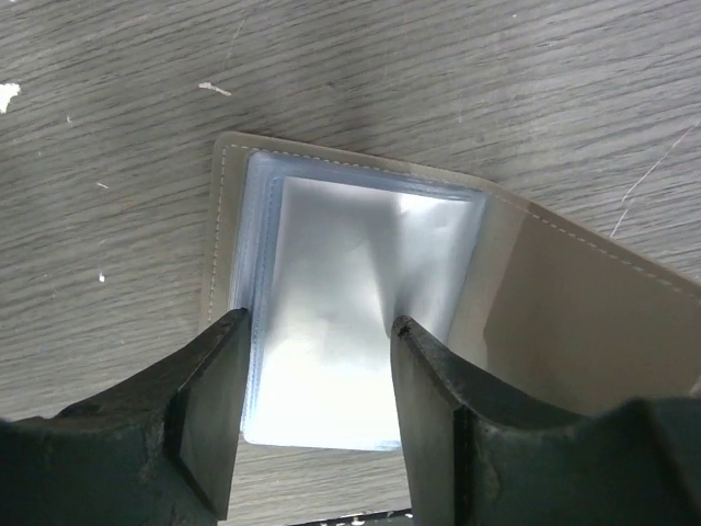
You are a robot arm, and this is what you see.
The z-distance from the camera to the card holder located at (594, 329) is 104 mm.
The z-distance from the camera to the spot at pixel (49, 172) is 147 mm.
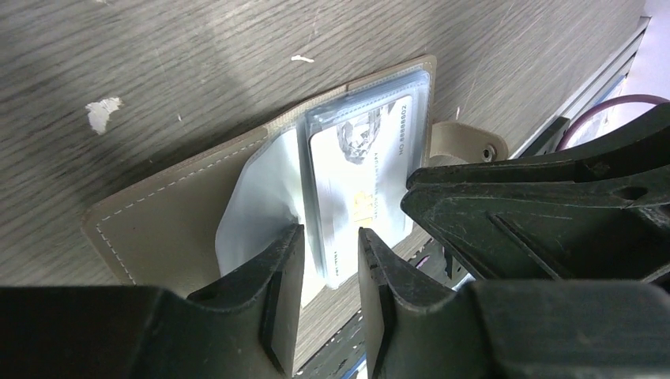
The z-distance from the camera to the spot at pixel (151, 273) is 115 mm.
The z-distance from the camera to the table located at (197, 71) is 100 mm.
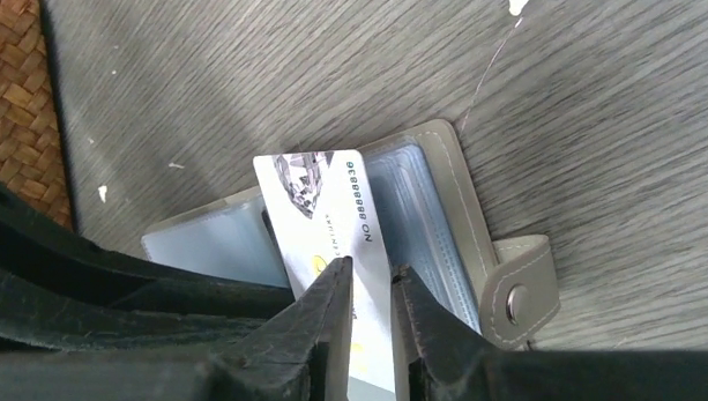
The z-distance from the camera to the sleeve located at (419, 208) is 150 mm.
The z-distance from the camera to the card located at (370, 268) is 155 mm.
